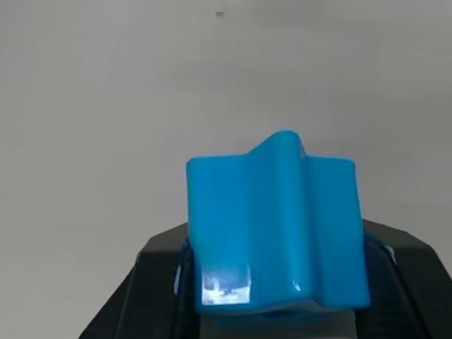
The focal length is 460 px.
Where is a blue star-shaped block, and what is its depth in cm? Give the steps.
Pixel: (276, 223)
Opposite edges: (267, 138), (283, 309)
Size in the image = sqrt((283 - 267)^2 + (309 - 138)^2) = 172 px
True size: about 2.9 cm
Depth = focal length * true size / size in the image = 460 * 2.9 / 172 = 7.8 cm
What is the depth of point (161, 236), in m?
0.088
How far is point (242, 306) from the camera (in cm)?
7.6
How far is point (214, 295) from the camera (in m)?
0.077
